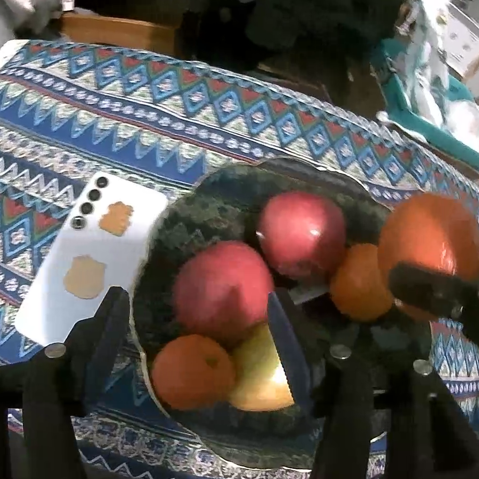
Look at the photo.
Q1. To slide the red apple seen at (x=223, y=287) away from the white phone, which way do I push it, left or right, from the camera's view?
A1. right

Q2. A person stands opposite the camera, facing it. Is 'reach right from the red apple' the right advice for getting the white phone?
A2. yes

